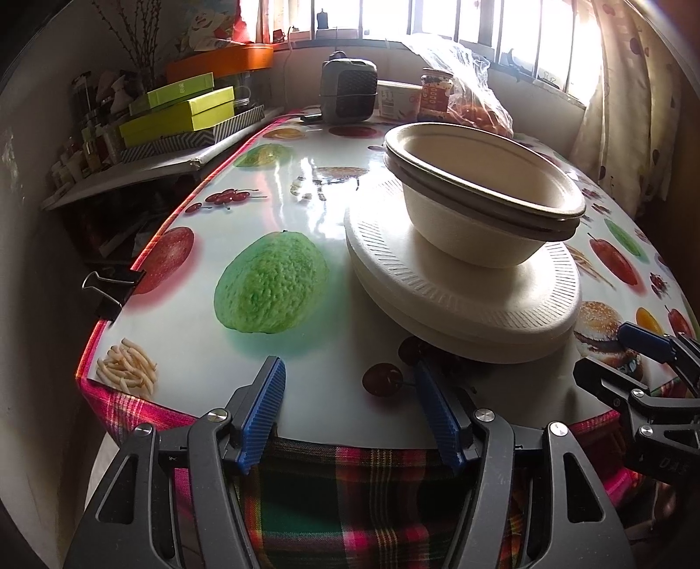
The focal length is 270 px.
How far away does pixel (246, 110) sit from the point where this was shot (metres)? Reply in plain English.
From where the picture was taken, pixel (246, 110) is about 0.509 m away.
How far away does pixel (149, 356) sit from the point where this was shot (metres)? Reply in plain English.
From where the picture was taken, pixel (149, 356) is about 0.125 m away.
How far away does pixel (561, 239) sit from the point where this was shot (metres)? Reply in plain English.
From where the picture was taken, pixel (561, 239) is about 0.099 m away.
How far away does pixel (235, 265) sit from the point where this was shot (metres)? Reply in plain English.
From where the picture was taken, pixel (235, 265) is about 0.175 m away.
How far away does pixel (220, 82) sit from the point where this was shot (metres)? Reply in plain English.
From where the picture was taken, pixel (220, 82) is about 0.463 m away.
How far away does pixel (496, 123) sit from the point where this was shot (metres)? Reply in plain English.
From where the picture was taken, pixel (496, 123) is about 0.434 m away.
